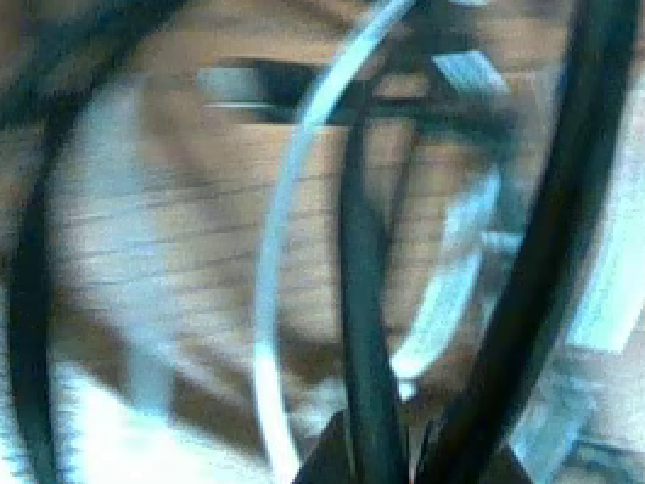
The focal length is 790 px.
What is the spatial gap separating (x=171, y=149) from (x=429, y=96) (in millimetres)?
64

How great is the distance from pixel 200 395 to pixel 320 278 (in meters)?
0.037

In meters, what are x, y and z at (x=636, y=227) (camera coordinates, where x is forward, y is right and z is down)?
(0.235, 0.097, -0.004)

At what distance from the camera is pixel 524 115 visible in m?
0.205

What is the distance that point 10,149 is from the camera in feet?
0.501

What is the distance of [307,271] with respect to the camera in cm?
18.6

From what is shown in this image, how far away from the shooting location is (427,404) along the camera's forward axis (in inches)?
8.03

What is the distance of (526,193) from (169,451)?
0.359 feet

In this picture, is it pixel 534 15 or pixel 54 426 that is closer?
pixel 54 426

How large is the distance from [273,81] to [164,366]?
65mm

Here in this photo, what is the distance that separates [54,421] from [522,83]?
0.136 m

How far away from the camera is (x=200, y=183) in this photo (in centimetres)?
17.0

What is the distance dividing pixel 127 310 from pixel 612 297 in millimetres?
144

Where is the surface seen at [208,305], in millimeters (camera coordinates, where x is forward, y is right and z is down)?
(176, -24, 13)

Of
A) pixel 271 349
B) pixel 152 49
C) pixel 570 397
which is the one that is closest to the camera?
pixel 152 49

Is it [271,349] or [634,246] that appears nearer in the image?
[271,349]

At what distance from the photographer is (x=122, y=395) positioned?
0.564 ft

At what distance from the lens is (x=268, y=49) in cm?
17.1

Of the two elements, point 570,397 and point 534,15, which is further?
point 570,397

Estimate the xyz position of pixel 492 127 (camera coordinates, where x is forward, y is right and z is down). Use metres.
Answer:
(0.200, 0.044, -0.030)

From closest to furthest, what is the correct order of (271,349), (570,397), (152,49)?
(152,49) < (271,349) < (570,397)

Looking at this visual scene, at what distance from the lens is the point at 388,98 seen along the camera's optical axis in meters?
0.185

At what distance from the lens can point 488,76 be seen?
0.197m
